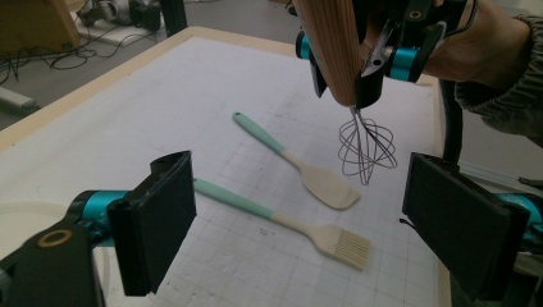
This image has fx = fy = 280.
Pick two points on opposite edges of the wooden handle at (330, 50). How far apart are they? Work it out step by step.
Physical size ~ 1.9 cm
Endpoints: (314, 54), (358, 45)
Size in the image = sqrt((358 - 314)**2 + (54 - 45)**2) = 45 px
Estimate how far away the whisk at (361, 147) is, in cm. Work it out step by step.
Physical size ~ 8.2 cm
Endpoints: (340, 133), (391, 168)
Size in the image = sqrt((391 - 340)**2 + (168 - 133)**2) = 62 px
Distance = focal length * physical size / size in the image = 280 * 8.2 / 62 = 37.0 cm
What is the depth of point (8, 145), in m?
0.350
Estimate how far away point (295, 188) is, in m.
0.315
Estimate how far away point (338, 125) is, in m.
0.401
